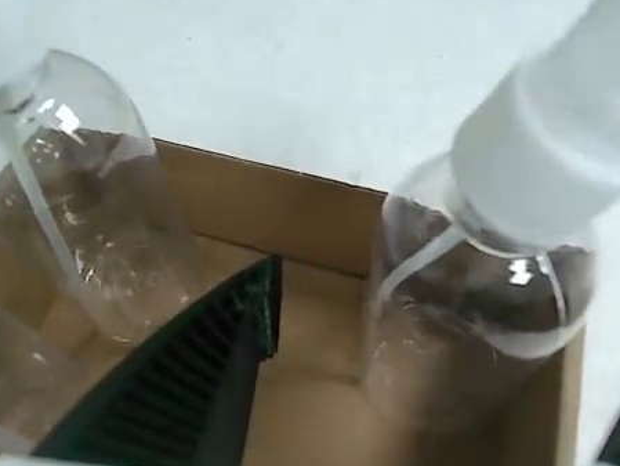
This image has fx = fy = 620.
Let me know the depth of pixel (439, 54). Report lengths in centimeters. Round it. About 27 centimeters.
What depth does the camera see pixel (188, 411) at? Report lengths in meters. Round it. Maybe 0.10 meters.
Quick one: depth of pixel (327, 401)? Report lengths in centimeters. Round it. That's 19 centimeters.
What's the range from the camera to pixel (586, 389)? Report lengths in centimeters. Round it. Somewhere near 19 centimeters.
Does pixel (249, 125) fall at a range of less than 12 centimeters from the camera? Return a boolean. false
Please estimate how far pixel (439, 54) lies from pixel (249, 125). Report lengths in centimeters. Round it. That's roughly 9 centimeters.
